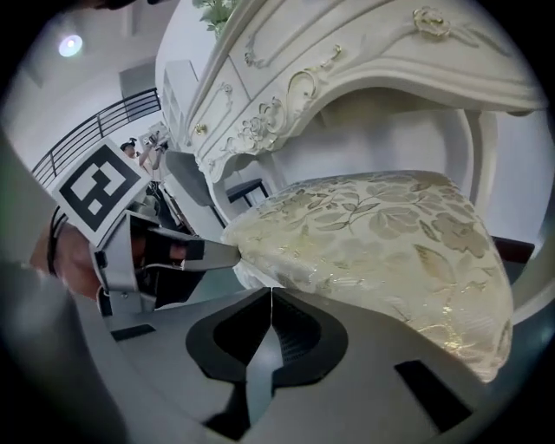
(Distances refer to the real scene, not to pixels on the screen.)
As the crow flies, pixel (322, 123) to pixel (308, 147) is 0.135 meters.
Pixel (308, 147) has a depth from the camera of 0.576 meters.
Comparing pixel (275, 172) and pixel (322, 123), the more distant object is pixel (275, 172).
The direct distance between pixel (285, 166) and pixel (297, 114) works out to 0.633 meters.
